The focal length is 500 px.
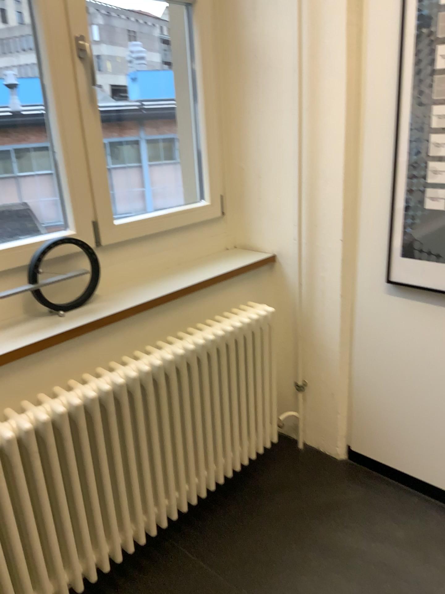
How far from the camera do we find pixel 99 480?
1.44m

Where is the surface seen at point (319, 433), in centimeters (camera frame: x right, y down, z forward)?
(43, 63, 216)

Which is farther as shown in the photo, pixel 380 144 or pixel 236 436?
pixel 236 436

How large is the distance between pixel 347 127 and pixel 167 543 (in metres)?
1.58

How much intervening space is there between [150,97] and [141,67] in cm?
14

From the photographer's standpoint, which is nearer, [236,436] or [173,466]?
[173,466]

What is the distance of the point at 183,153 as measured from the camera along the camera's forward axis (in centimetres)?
216

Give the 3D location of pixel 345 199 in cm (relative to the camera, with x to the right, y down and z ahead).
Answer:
(44, -32, 176)

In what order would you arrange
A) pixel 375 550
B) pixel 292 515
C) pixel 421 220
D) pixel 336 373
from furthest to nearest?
pixel 336 373 → pixel 292 515 → pixel 375 550 → pixel 421 220

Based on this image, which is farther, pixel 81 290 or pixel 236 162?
pixel 236 162

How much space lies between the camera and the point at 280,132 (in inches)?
72.4

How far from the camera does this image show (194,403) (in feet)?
5.57

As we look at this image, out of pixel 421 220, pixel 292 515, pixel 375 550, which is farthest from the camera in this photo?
pixel 292 515

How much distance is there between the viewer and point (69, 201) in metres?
1.58

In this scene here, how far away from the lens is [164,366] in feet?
5.07

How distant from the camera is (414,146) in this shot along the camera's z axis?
1.53 meters

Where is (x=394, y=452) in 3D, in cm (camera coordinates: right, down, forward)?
(68, 63, 194)

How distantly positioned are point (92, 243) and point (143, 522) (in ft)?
3.09

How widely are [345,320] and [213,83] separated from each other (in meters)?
1.07

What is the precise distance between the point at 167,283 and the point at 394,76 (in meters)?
0.98

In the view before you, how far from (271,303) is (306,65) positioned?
91 cm

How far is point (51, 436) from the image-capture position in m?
1.30

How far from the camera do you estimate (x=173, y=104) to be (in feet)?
6.95
